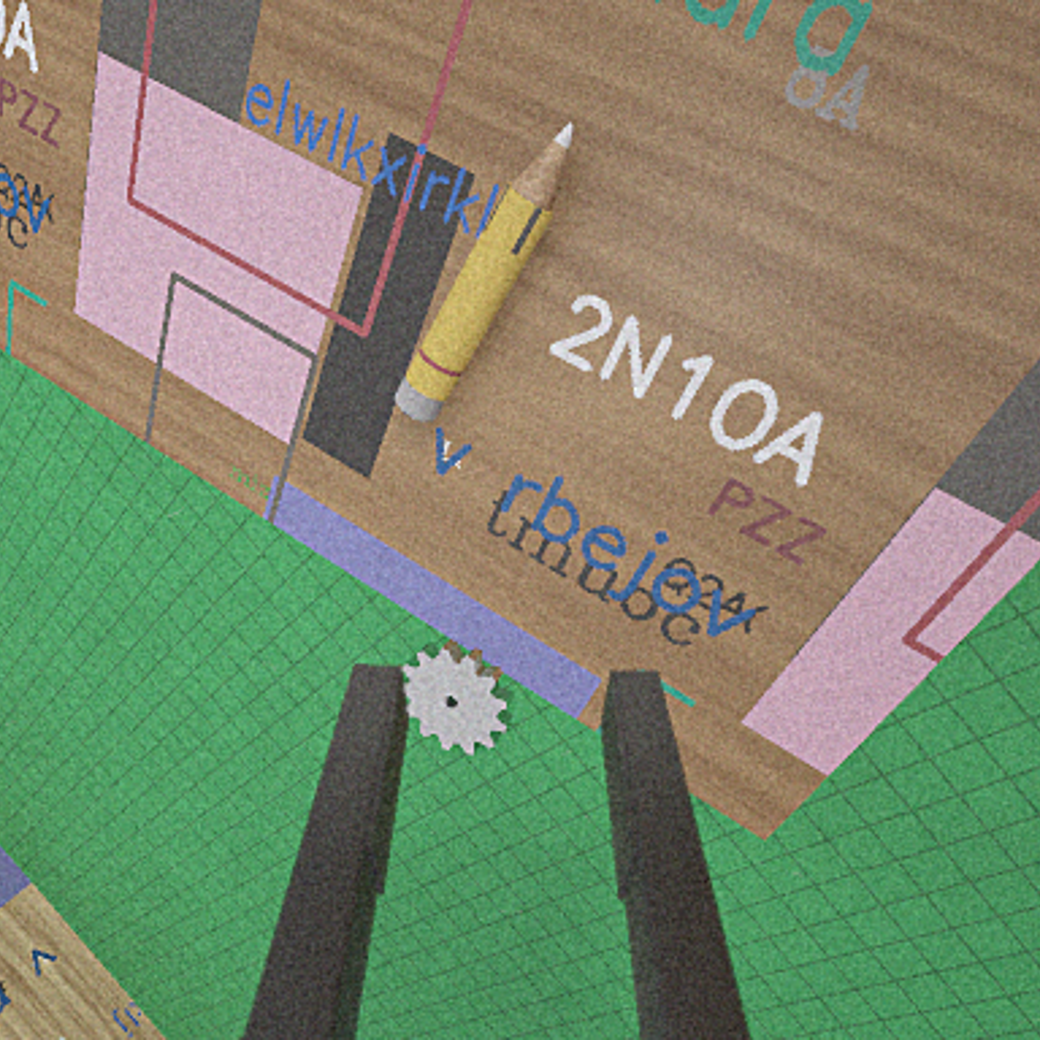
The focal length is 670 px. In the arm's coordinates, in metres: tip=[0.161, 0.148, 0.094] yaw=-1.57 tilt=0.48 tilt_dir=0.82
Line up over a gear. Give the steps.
Gear: at (456, 697)
Where the gripper would land: (658, 466)
Offset right in the picture ~ -0.070 m
Offset up in the picture ~ -0.103 m
Picture right, in the arm's axes = (cos(yaw), sin(yaw)) = (cos(-1.57), sin(-1.57)) = (0.001, -1.000)
Picture up, in the arm's axes = (-sin(yaw), cos(yaw)) = (1.000, 0.001)
Move = offset right * picture right + offset up * picture up = -0.070 * (0.001, -1.000) + (-0.103) * (1.000, 0.001) = (-0.103, 0.070) m
Target = tip + move = (0.161, 0.148) + (-0.103, 0.070) = (0.058, 0.218) m
Distance to move = sqrt((-0.103)**2 + 0.070**2) = 0.125 m
Lined up to begin with (within 0.02 m)? 0.125 >= 0.02, so no
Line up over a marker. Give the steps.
Marker: at (483, 283)
Where the gripper would land: (658, 466)
Offset right in the picture ~ -0.056 m
Offset up in the picture ~ 0.055 m
Picture right, in the arm's axes = (cos(yaw), sin(yaw)) = (cos(-1.57), sin(-1.57)) = (0.001, -1.000)
Picture up, in the arm's axes = (-sin(yaw), cos(yaw)) = (1.000, 0.001)
Move = offset right * picture right + offset up * picture up = -0.056 * (0.001, -1.000) + 0.055 * (1.000, 0.001) = (0.055, 0.056) m
Target = tip + move = (0.161, 0.148) + (0.055, 0.056) = (0.216, 0.204) m
Distance to move = sqrt(0.055**2 + 0.056**2) = 0.078 m
Lined up to begin with (within 0.02 m)? 0.078 >= 0.02, so no
